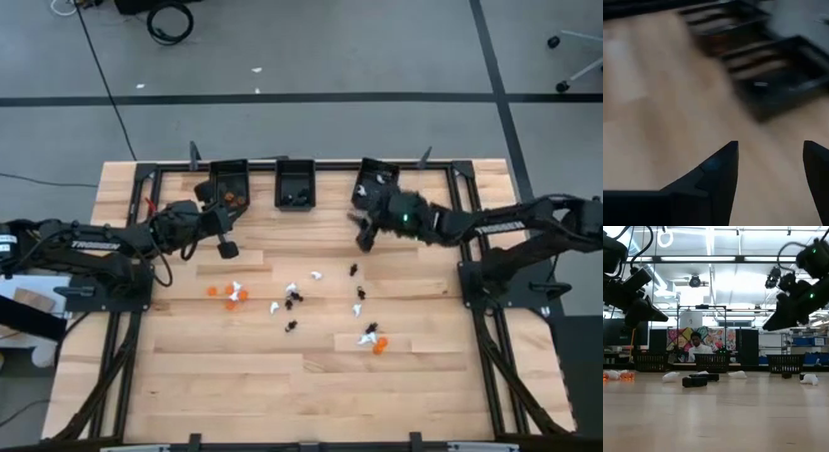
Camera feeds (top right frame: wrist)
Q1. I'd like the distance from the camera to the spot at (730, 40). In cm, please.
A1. 37.7

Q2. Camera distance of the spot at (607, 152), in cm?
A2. 26.2

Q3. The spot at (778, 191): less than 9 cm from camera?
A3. no

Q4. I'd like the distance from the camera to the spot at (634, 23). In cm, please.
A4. 50.1

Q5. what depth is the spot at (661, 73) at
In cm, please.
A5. 36.2

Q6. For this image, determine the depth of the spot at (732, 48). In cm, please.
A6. 39.3

